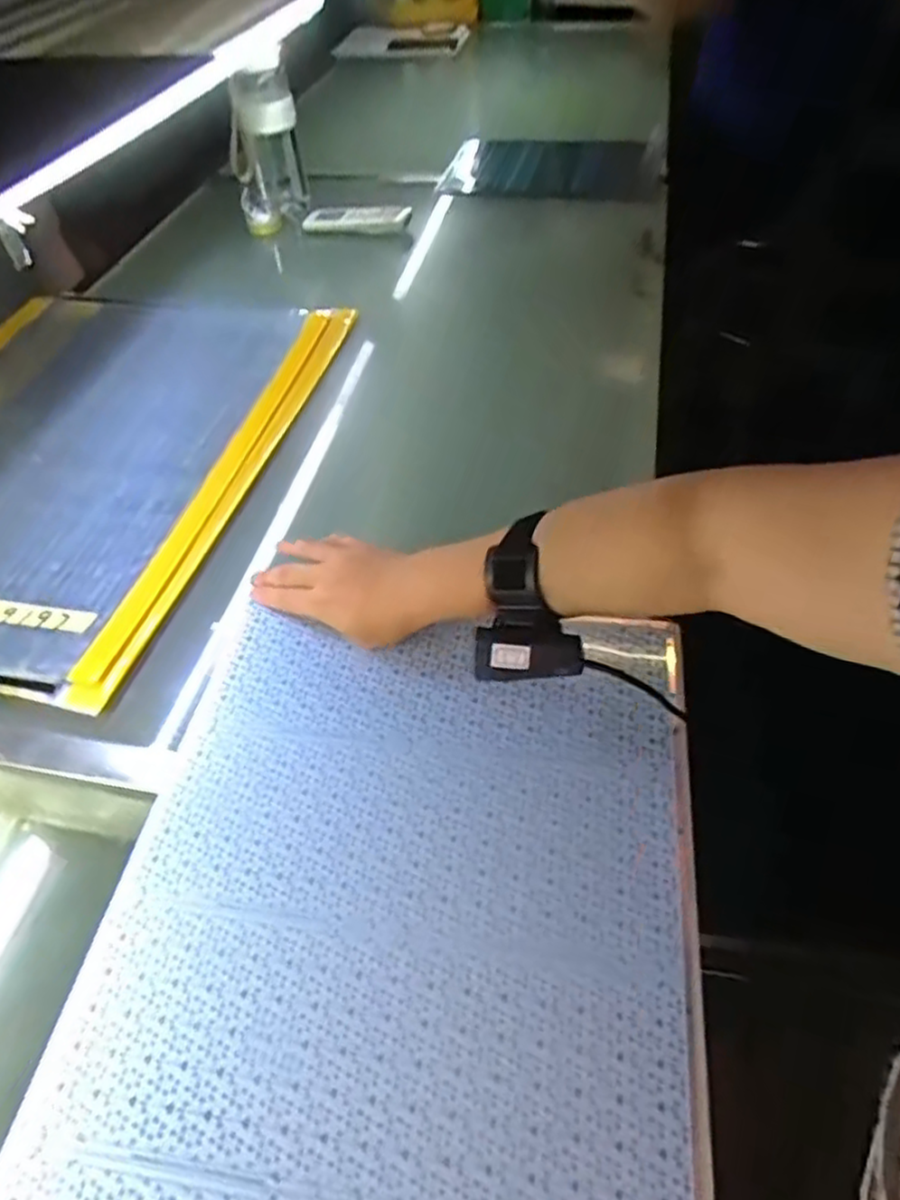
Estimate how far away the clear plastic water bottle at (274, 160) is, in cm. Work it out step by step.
Edges: (249, 71), (275, 232)
Real size ≈ 23.8 cm
Apparent size = √((275 - 249)² + (232 - 71)²) = 163 px
Focal length ≈ 720 px
Depth = focal length · real size / apparent size = 720 · 23.8 / 163 = 105.1 cm
